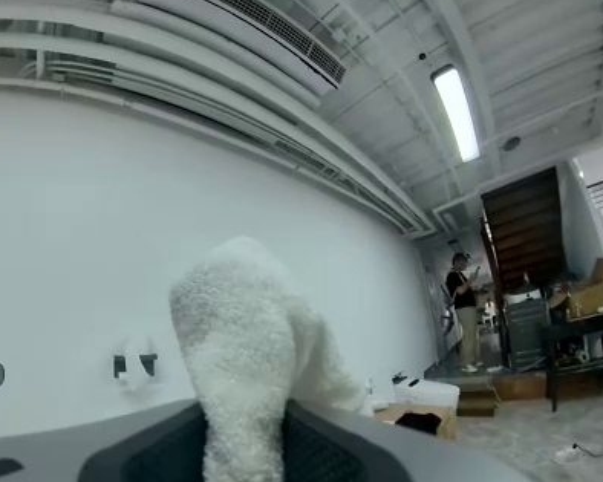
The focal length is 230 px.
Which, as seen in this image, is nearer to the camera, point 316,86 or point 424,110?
point 316,86

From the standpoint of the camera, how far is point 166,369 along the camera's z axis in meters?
0.781

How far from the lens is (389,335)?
96.72 inches

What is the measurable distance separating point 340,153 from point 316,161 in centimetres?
27.4

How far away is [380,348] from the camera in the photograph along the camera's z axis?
2.214 metres

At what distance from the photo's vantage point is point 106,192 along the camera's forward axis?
86.8 centimetres

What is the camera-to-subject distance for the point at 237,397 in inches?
3.05

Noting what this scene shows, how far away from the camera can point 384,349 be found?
7.472ft

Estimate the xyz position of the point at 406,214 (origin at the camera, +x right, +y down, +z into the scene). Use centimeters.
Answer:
(145.7, -38.5, 326.5)

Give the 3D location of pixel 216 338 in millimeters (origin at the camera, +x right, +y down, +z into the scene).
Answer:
(-35, 42, 88)

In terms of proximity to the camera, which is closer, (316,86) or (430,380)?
(316,86)

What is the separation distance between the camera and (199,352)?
0.278ft

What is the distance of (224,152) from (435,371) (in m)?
4.132

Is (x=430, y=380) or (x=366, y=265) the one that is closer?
(x=366, y=265)

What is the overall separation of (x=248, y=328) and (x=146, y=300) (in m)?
1.015

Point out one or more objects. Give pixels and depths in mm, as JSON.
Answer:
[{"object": "white cloth", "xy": [242, 401], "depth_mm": 77}]

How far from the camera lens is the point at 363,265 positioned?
2466 mm

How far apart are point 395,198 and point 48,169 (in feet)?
10.457
